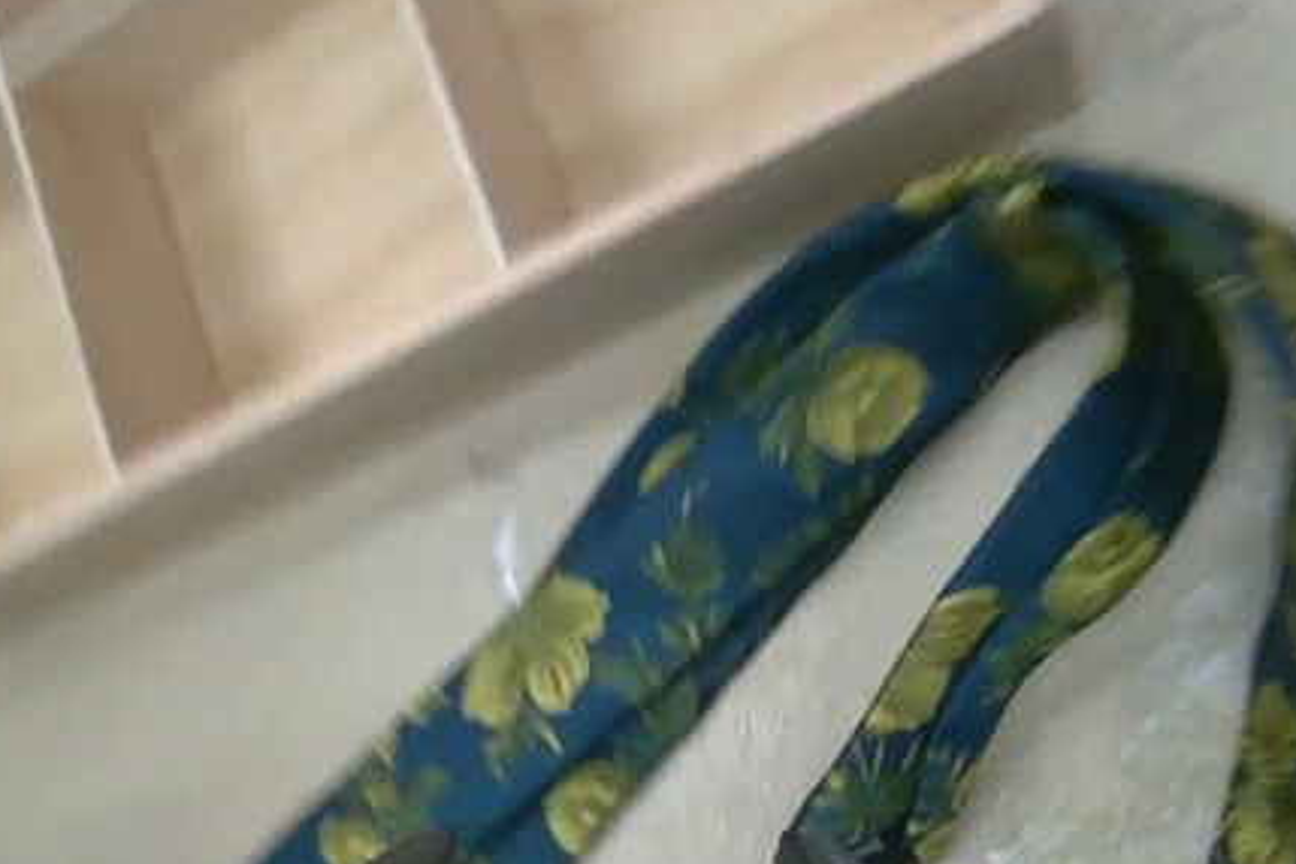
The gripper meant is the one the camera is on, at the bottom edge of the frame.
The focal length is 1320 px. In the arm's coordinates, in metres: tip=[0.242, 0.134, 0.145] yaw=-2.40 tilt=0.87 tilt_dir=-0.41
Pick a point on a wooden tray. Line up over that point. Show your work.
Wooden tray: pixel (49, 125)
Going straight down, the gripper lands at: (874, 744)
Gap right in the picture ≈ -0.204 m
Gap up in the picture ≈ 0.146 m
Picture right, in the arm's axes = (cos(yaw), sin(yaw)) = (cos(-2.40), sin(-2.40)) = (-0.737, -0.675)
Picture up, in the arm's axes = (-sin(yaw), cos(yaw)) = (0.675, -0.737)
Move = gap right × picture right + gap up × picture up = -0.204 × (-0.737, -0.675) + 0.146 × (0.675, -0.737) = (0.249, 0.030) m
Target = tip + move = (0.242, 0.134) + (0.249, 0.030) = (0.491, 0.164) m
Length of the move = √(0.249² + 0.030²) = 0.251 m
Lined up to begin with (within 0.02 m)? 0.251 ≥ 0.02, so no
